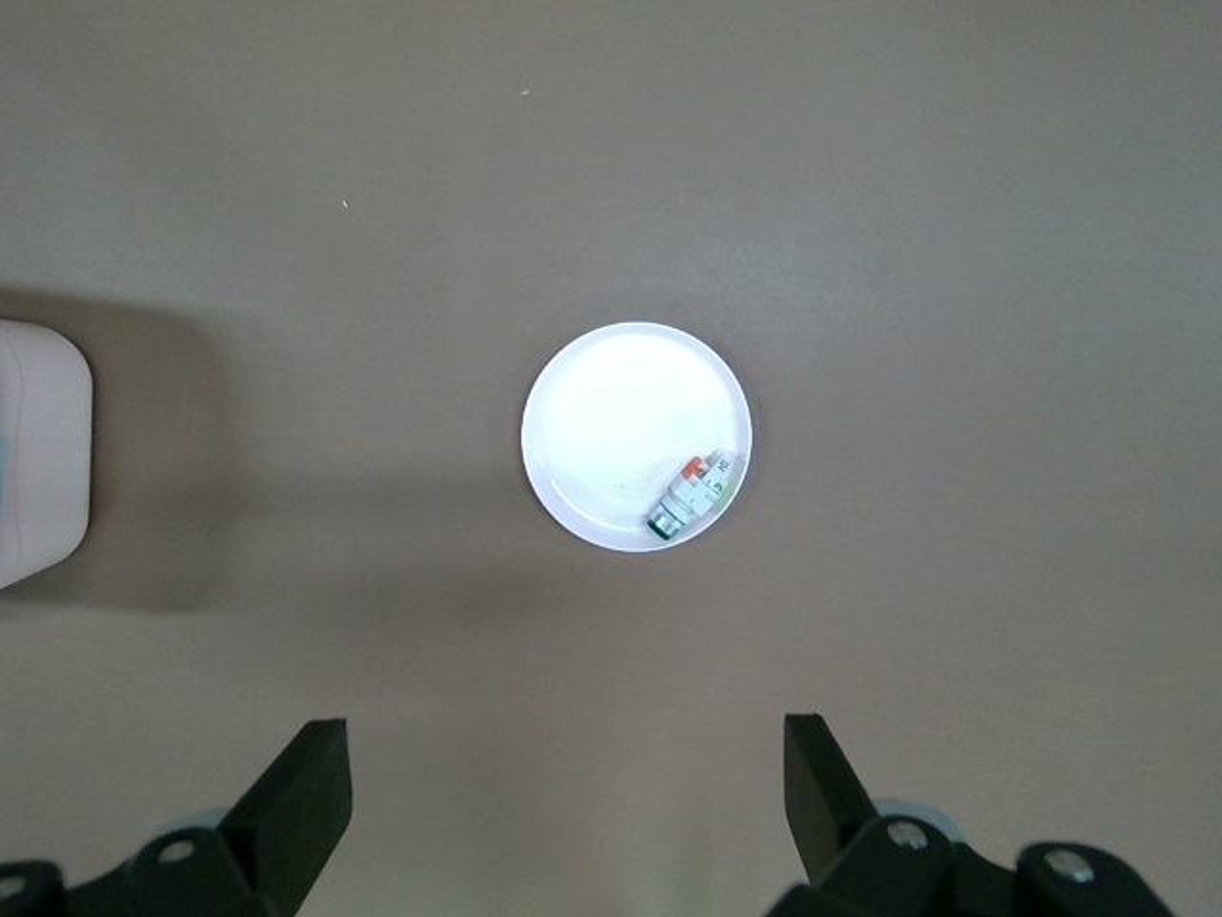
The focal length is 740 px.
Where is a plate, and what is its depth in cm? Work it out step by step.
Location: (638, 400)
Edge pixels: (522, 437), (751, 437)
Size in the image = 751 - 522 = 229 px
Actual size ≈ 18.5 cm
Distance from the camera = focal length × actual size / size in the image = 740 × 18.5 / 229 = 59.8 cm
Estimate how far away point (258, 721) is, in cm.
63.8
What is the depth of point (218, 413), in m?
0.605
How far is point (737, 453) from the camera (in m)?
0.600
